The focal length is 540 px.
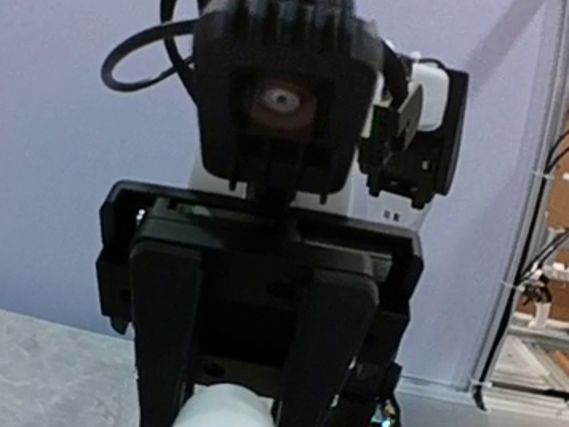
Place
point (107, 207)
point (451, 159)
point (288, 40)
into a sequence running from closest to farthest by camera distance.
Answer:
point (288, 40), point (107, 207), point (451, 159)

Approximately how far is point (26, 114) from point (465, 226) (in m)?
0.735

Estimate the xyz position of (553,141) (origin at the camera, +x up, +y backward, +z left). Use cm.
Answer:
(11.8, -78.7, -42.5)

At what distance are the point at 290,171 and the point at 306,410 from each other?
59 millimetres

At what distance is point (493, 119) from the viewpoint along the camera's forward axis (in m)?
0.804

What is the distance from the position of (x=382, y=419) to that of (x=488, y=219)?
1.163 feet

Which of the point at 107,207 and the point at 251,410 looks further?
the point at 107,207

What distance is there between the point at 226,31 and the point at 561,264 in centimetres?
134.6

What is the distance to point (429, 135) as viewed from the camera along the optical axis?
0.495 meters

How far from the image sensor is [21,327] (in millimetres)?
769

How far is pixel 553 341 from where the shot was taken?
3.948 ft

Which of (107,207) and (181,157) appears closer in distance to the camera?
(107,207)

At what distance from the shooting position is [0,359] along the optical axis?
26.03 inches

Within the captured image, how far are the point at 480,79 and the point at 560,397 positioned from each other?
1.992 feet

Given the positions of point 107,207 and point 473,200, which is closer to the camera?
point 107,207

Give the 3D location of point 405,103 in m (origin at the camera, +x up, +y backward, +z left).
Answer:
(0.056, -0.269, -0.061)

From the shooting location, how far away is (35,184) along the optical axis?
0.843 m

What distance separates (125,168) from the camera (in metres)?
0.833

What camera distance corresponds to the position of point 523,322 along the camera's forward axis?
48.85 inches

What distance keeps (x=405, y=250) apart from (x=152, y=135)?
2.335 feet

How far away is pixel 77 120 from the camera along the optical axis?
0.823 m

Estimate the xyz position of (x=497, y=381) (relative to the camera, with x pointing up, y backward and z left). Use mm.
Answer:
(-302, -938, -407)

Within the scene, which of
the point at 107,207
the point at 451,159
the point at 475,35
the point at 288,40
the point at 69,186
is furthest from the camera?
the point at 69,186
